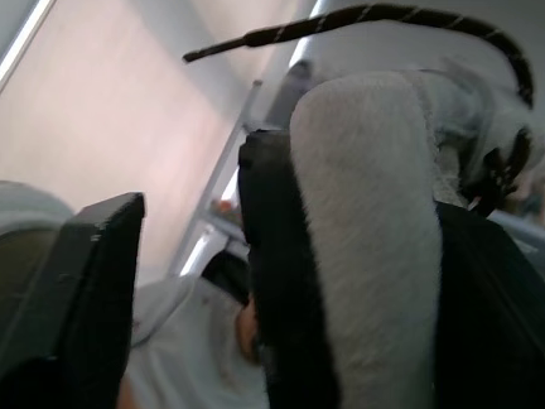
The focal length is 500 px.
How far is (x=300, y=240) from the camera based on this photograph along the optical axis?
0.256ft

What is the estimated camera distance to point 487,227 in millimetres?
83

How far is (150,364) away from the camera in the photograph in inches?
39.73

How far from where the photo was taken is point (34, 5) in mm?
933

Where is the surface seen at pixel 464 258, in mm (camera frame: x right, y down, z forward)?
(27, 7, 74)

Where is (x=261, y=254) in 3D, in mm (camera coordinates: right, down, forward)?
(-2, 8, 81)

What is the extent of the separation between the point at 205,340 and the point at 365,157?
1037 millimetres

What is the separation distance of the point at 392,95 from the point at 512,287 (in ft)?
0.10

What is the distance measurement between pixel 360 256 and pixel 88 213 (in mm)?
47

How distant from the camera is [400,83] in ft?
0.27

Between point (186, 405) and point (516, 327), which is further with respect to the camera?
point (186, 405)

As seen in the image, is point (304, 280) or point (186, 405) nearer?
point (304, 280)

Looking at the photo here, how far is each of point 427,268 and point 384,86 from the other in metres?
0.03

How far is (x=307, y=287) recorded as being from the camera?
0.248 feet

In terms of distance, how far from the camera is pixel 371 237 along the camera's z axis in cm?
7.1

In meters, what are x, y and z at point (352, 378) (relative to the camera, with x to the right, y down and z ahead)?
(0.011, 0.023, 0.070)

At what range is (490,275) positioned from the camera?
2.82 inches

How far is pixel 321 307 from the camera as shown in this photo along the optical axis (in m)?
0.07

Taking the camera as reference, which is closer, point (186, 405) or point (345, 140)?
point (345, 140)

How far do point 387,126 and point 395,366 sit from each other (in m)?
0.03

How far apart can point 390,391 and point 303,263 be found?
2.1 cm
